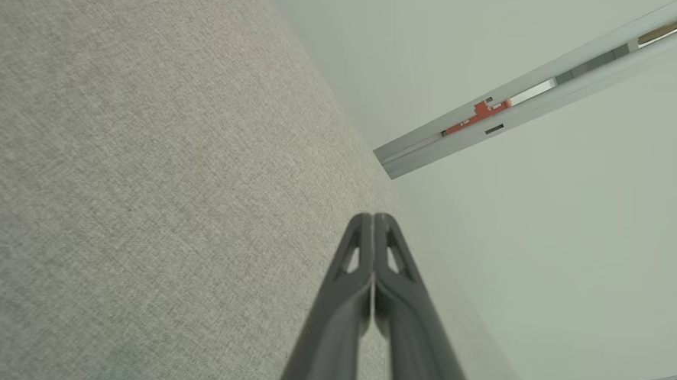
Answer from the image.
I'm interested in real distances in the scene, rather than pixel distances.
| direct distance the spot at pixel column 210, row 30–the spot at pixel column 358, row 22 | 45.8 cm |
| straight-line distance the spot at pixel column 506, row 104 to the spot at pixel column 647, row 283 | 56.4 cm |
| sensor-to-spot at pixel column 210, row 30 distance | 26.9 cm |
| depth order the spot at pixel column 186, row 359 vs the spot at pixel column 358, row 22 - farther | the spot at pixel column 358, row 22 |
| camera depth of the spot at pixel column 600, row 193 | 71.2 cm |
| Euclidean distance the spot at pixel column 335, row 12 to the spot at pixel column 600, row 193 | 62.2 cm |
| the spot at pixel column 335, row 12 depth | 66.6 cm |
